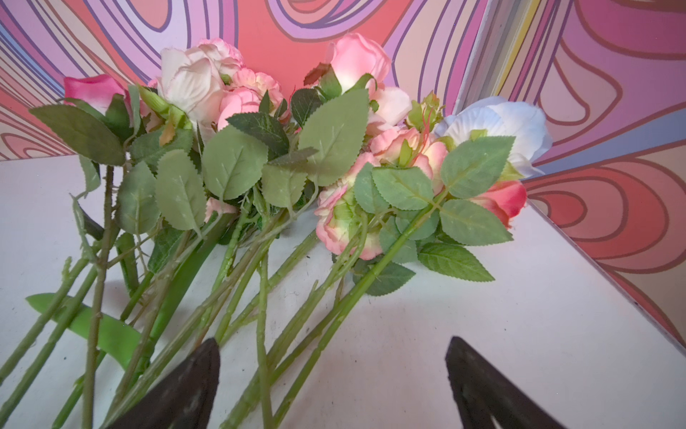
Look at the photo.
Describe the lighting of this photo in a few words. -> Bright, soft and fairly even
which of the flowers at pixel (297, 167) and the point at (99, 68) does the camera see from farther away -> the point at (99, 68)
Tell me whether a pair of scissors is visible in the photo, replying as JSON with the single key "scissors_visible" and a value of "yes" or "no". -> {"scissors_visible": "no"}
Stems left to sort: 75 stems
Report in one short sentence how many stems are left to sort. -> There are 75 stems left to sort.
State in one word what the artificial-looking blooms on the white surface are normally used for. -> Decoration
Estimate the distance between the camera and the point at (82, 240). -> 151 mm
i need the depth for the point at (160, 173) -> 155 mm
